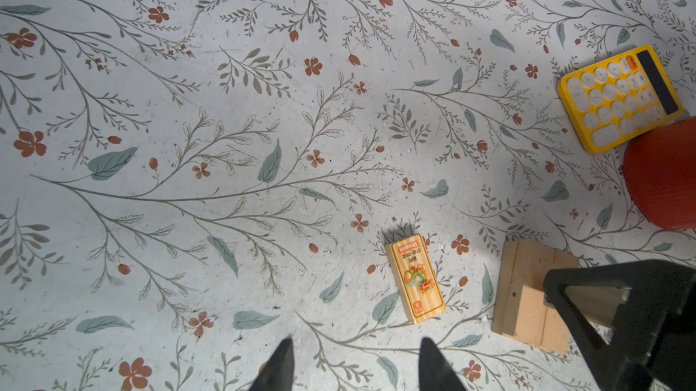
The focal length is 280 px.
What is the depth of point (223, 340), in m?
0.20
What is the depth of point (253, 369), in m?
0.20
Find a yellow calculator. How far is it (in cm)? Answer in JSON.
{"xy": [619, 97], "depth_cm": 30.5}
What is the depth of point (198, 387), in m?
0.19
